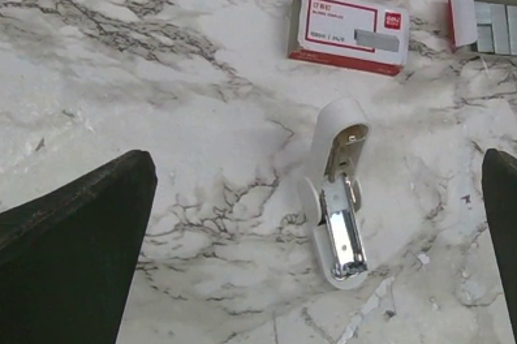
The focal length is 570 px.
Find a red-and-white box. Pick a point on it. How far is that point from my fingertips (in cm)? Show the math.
Where the fingertips would meet: at (316, 163), depth ≈ 14.9 cm
Red-and-white box: at (348, 31), depth ≈ 32.4 cm
Forward = object depth − fingertip depth = 32.4 − 14.9 = 17.5 cm
Right of the fingertips ≈ 1.0 cm
Down from the fingertips ≈ -5.3 cm
Total distance = √(forward² + right² + down²) = √(17.5² + 1.0² + (-5.3)²) = 18.3 cm
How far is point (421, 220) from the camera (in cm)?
33.6
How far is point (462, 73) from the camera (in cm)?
36.5
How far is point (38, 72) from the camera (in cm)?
27.9
